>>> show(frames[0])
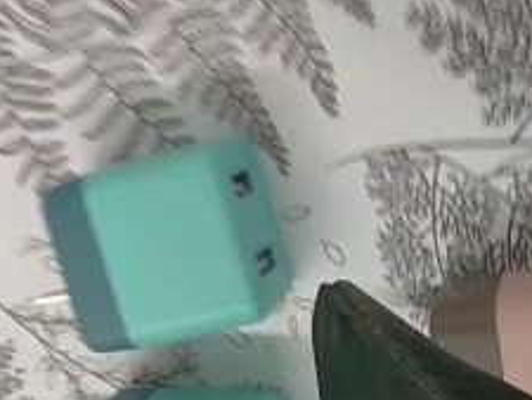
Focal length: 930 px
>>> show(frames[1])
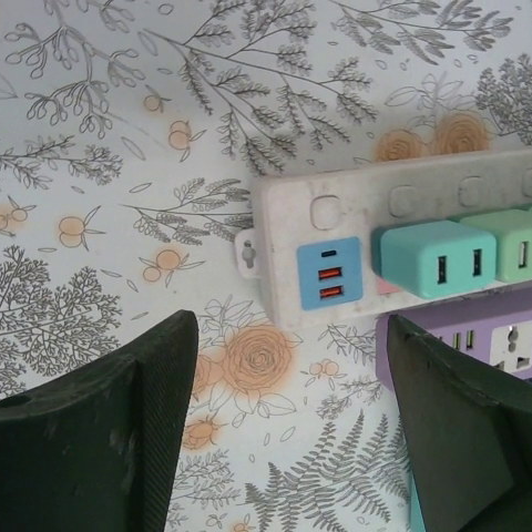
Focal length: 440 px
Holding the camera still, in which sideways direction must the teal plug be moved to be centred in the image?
left

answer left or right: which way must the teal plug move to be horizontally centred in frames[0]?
right

